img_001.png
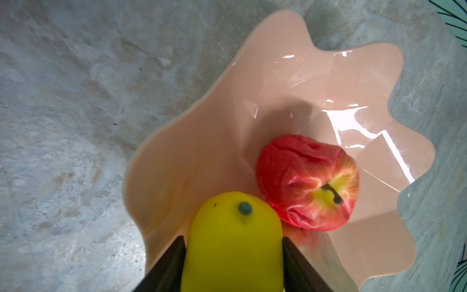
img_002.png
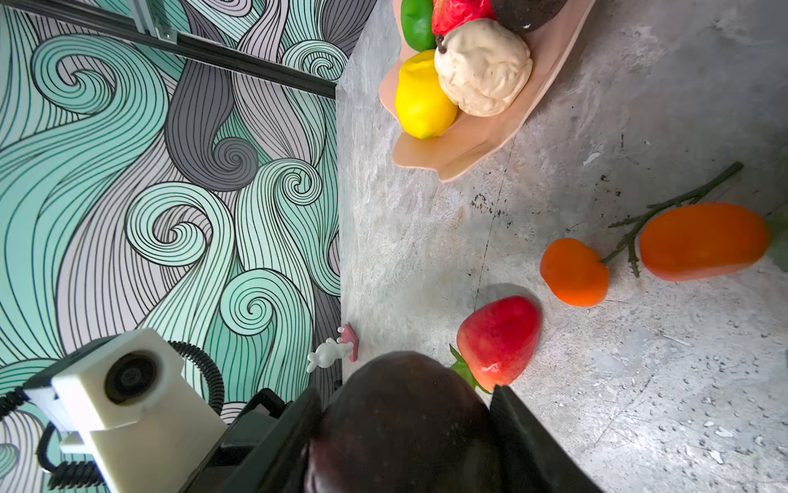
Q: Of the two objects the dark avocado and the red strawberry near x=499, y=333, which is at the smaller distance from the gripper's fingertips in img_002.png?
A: The dark avocado
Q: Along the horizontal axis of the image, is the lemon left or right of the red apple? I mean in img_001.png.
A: Left
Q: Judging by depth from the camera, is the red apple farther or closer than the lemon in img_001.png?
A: Farther
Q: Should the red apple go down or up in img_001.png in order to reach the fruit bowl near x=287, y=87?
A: Up
